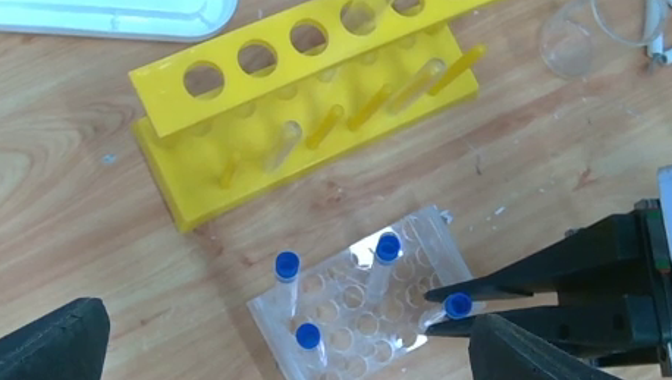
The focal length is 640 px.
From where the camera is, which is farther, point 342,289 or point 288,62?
point 342,289

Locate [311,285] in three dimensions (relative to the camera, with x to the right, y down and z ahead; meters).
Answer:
(-0.016, 0.062, 0.410)

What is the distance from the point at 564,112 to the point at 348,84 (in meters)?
0.172

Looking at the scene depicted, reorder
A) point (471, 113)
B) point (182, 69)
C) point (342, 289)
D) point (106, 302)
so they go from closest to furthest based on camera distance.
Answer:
point (182, 69), point (106, 302), point (342, 289), point (471, 113)

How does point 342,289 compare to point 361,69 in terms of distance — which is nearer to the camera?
point 342,289

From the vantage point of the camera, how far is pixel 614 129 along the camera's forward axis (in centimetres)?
50.3

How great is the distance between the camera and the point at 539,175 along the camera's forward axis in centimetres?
47.8

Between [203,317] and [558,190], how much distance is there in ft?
0.898

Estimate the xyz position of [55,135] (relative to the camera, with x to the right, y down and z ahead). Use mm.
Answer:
(-180, -35, 396)

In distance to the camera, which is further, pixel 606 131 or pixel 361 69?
pixel 606 131

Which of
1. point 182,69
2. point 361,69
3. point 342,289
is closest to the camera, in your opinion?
point 182,69

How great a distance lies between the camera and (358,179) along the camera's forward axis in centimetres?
44.2

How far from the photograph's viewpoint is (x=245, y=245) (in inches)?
16.25

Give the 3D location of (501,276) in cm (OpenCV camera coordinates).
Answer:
(8.6, 4.6, 33.8)

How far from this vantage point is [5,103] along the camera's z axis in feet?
1.286

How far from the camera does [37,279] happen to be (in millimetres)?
375

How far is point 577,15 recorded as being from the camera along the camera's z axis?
514mm

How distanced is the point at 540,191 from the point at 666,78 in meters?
0.150

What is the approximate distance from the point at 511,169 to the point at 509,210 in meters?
0.031

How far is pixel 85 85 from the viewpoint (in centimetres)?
40.8

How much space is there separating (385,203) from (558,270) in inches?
5.92

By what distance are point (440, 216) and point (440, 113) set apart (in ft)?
0.252

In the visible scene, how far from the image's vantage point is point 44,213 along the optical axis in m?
0.385
